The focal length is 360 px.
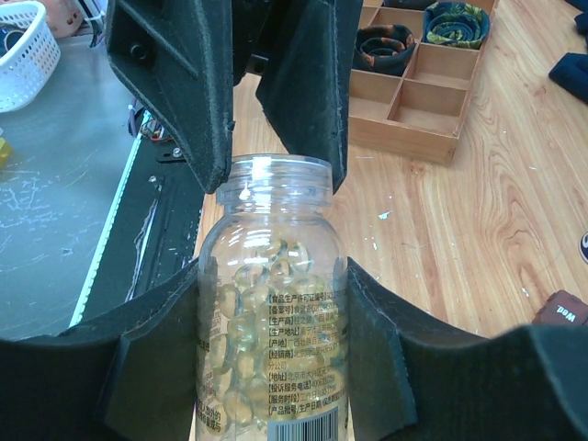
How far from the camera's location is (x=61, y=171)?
52.6 centimetres

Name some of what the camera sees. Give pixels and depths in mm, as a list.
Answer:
- white plastic basket [23, 46]: 582 mm

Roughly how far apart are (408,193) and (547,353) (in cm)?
41.7

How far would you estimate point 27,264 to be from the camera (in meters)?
0.442

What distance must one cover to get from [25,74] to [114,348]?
72.9 centimetres

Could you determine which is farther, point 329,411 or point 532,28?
point 532,28

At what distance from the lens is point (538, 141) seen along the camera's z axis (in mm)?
448

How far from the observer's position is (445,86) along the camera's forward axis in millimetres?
455

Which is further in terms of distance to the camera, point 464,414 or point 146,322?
point 146,322

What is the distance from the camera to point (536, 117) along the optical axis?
47.0 centimetres

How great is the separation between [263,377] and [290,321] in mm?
16

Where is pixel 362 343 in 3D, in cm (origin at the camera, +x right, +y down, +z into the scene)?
(1.9, 3.4, 9.7)

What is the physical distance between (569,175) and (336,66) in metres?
0.426

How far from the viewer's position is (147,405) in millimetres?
77

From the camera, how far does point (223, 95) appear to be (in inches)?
4.43

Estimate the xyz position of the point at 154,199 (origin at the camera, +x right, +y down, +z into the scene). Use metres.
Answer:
(-0.181, -0.024, 0.474)

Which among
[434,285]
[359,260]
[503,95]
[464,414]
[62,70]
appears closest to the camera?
[464,414]

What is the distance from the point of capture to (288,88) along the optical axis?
139mm
